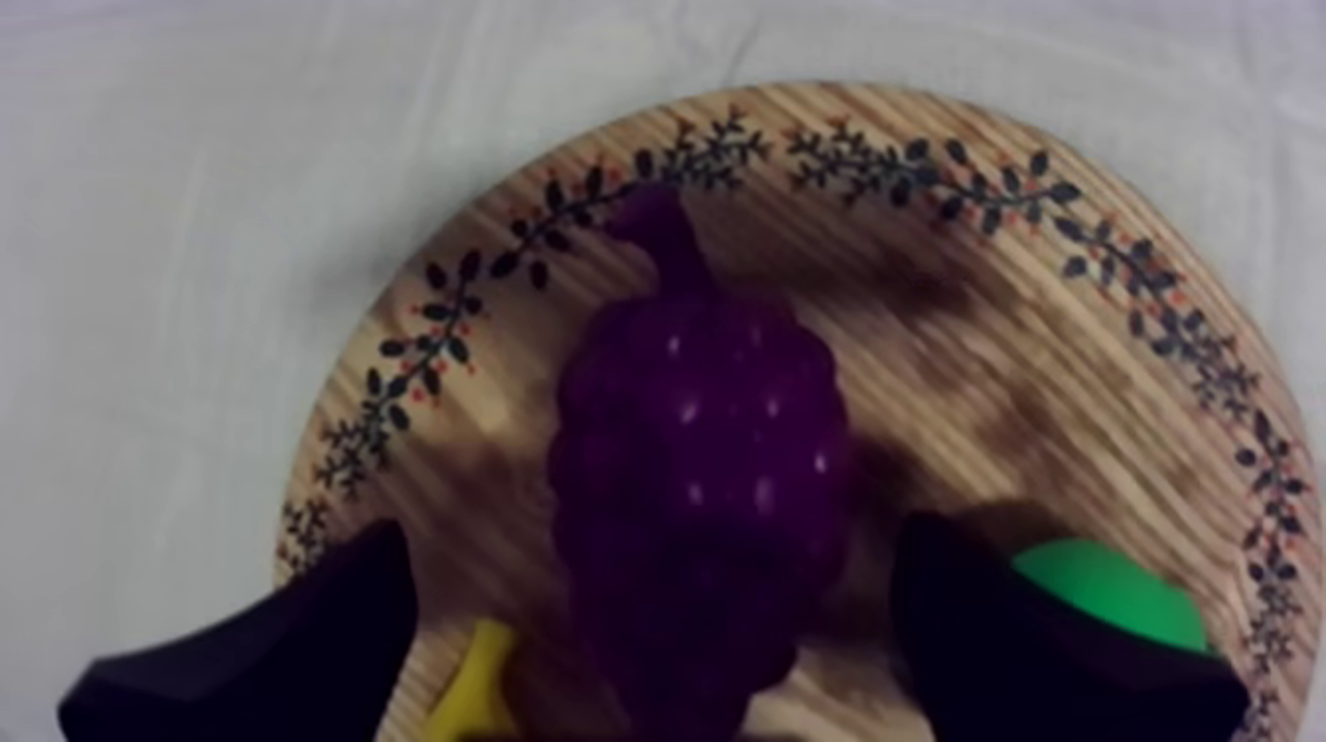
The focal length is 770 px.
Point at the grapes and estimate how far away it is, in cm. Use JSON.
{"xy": [701, 464], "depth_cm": 14.2}
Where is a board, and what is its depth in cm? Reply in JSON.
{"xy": [1066, 336], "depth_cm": 17.8}
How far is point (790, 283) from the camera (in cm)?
18.7
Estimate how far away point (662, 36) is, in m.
0.199
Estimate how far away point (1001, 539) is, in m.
0.182
